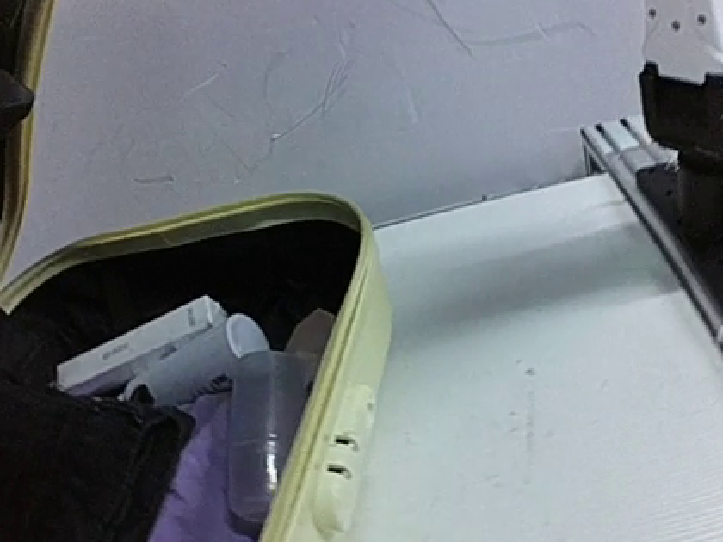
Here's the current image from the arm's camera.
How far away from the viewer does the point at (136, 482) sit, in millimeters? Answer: About 310 millimeters.
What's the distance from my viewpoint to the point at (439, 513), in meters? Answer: 0.322 meters from the camera.
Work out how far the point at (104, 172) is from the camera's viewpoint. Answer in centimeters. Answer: 59.0 centimeters or so.
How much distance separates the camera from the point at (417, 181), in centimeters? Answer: Its depth is about 59.4 centimeters.
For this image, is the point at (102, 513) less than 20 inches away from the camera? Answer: yes
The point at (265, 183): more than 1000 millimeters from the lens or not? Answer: no
